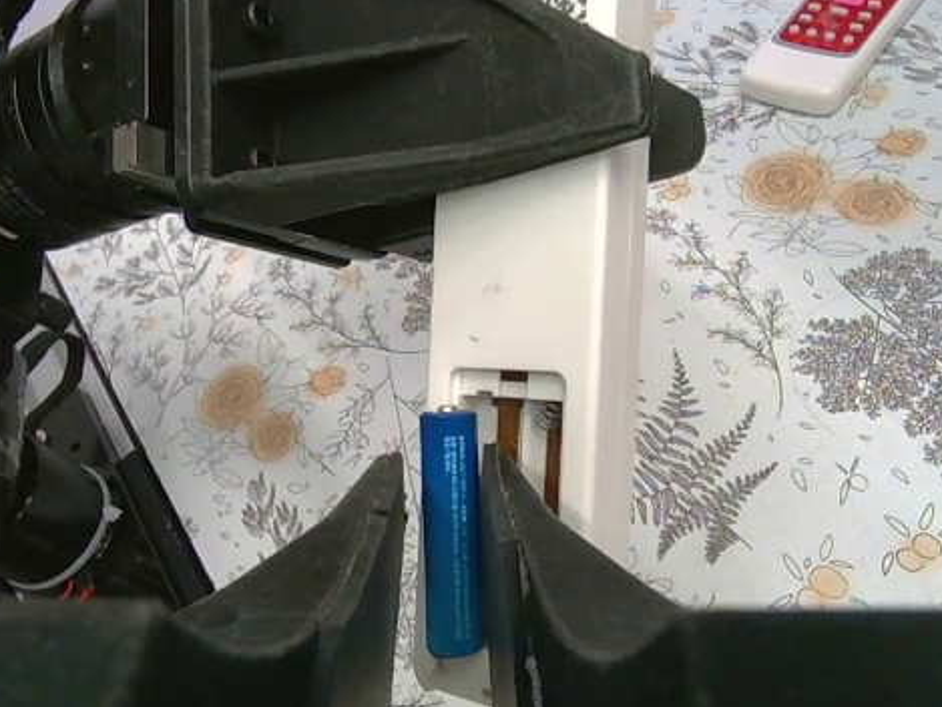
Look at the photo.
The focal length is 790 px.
- Question for the scene: gripper goes 10 cm ahead in its facing direction — is the red-and-white remote at (852, 13) still beyond it?
- yes
- Along the direction of approach, how far does the remote control at (541, 304) lie ahead of the tips?
- About 1.3 cm, forward only.
- Could you tell me how far to the left or right the red-and-white remote at (852, 13) is from the fingers?
- That's 20.9 cm right.
- What is the lateral distance, with direction, from the gripper tips to the remote control at (541, 304)?
- Close to 1.7 cm right.
- Measure how far the glossy blue cylindrical battery at (450, 533) is from the gripper's fingertips.
- It measures 1.9 cm.
